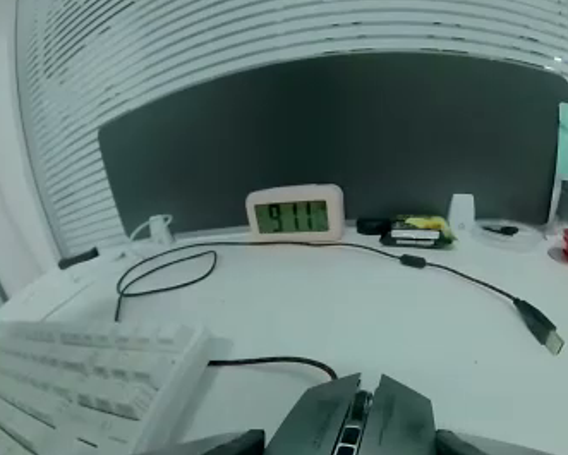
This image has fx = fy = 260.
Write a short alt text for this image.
A robot gripper over a white desk with a keyboard, a black cable and a digital clock.
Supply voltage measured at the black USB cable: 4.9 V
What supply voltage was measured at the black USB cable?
4.9 V
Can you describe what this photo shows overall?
A white desk is seen from a camera above a gripper, with a white keyboard on the left and black cables lying across the surface. Toward the back are a digital clock and some small items in front of a dark panel. White window blinds are visible behind it.
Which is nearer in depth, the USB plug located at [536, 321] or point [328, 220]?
USB plug located at [536, 321]
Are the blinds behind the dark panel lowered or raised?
The blinds are lowered.
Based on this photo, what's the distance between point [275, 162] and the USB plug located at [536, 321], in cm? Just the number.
38.6
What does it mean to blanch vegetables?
Boil them briefly, then cool them in ice water.
